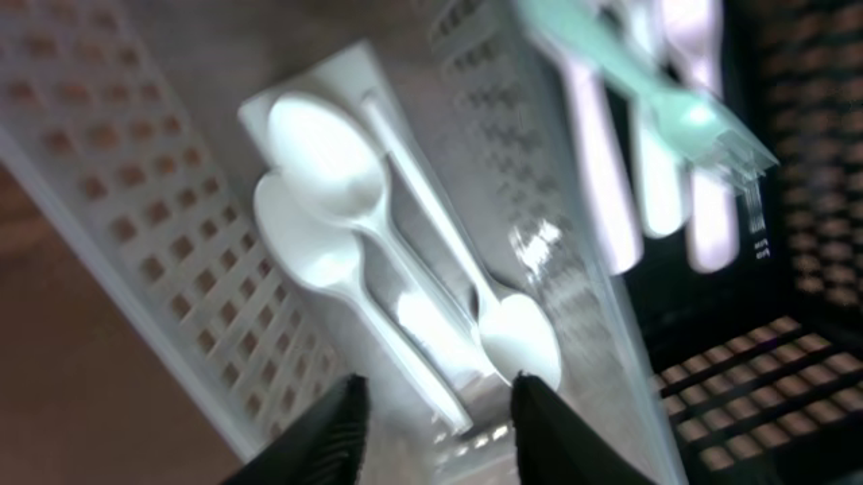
Side offset from my fingertips to the spoons seen at column 337, row 202? Answer: Left 4.0 cm.
Say the depth of the teal fork seen at column 647, row 81. Answer: Approximately 18.0 cm.
Is the gripper going to be short of the spoons seen at column 337, row 202 even after moving 20 cm in the direction it points? Yes or no? Answer: No.
